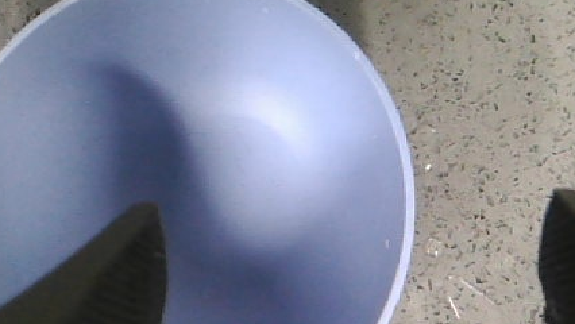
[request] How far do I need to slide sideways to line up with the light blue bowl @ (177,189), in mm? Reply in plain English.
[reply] Measured left/right from the fingertips, the light blue bowl @ (177,189) sits 71 millimetres to the left.
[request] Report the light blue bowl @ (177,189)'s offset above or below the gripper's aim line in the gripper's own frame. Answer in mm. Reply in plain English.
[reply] The TCP, moving up or down in the gripper's own frame to center on the light blue bowl @ (177,189), needs to go 70 millimetres down.
